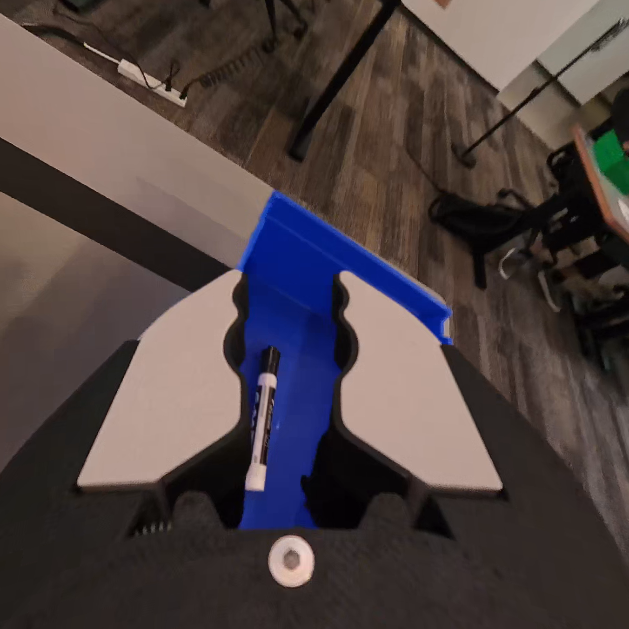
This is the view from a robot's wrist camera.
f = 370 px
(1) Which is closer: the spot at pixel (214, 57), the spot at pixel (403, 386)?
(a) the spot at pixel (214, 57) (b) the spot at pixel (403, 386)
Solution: (b)
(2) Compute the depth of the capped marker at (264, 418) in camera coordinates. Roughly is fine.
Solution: 1 ft
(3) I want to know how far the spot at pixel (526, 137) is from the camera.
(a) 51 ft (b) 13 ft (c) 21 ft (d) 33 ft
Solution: (b)
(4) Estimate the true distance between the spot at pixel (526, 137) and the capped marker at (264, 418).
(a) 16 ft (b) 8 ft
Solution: (a)
